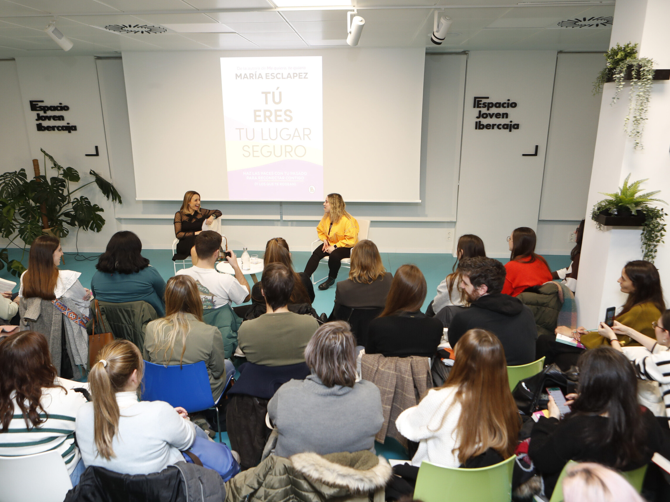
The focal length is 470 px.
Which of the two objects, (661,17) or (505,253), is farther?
(505,253)

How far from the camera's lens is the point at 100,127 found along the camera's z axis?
22.7ft

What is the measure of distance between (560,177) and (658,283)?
4.24 metres

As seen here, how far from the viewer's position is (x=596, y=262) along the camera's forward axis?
151 inches

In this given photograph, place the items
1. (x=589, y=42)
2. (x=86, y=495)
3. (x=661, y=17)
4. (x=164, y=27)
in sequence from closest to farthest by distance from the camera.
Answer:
1. (x=86, y=495)
2. (x=661, y=17)
3. (x=164, y=27)
4. (x=589, y=42)

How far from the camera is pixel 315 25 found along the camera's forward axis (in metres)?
4.85

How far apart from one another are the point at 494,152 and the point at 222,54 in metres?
4.01

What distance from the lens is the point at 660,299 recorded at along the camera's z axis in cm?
289

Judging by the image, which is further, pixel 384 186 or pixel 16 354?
pixel 384 186

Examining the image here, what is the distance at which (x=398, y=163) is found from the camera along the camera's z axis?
6582 millimetres

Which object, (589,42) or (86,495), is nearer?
(86,495)

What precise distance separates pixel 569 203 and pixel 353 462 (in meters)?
6.24

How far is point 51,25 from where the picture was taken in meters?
4.44

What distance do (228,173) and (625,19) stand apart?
5003 mm

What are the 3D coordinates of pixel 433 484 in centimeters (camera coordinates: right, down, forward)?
(35, 84, 169)

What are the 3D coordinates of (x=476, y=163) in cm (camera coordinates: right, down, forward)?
(201, -125, 673)

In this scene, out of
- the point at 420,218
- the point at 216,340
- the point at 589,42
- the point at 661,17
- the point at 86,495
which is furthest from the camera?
the point at 420,218

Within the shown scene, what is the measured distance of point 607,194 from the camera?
3.53 metres

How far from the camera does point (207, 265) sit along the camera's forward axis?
3.46 metres

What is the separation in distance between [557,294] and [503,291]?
390 millimetres

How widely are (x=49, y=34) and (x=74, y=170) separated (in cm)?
258

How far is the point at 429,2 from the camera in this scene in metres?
4.02

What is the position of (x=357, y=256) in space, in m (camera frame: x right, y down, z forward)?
(0.16, 0.04, 3.44)
